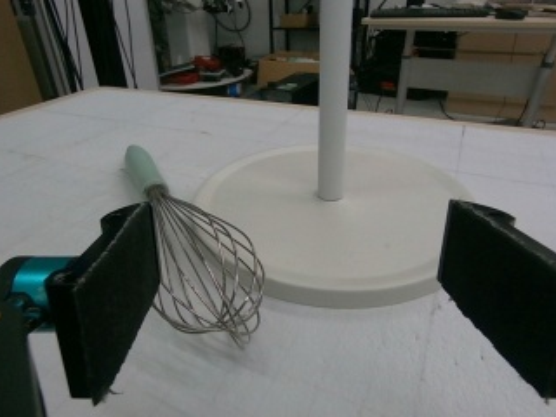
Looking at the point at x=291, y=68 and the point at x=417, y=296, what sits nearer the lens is the point at x=417, y=296.
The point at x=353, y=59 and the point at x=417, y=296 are 2.92 metres apart.
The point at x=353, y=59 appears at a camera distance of 2.85 metres.
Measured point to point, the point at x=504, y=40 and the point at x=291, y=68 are 1.23 metres apart.
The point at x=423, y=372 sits 0.17 metres from the camera.
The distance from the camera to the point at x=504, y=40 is 2.02 metres.
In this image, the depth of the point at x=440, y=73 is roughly 1.83 metres.
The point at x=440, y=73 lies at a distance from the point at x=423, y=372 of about 1.94 metres.
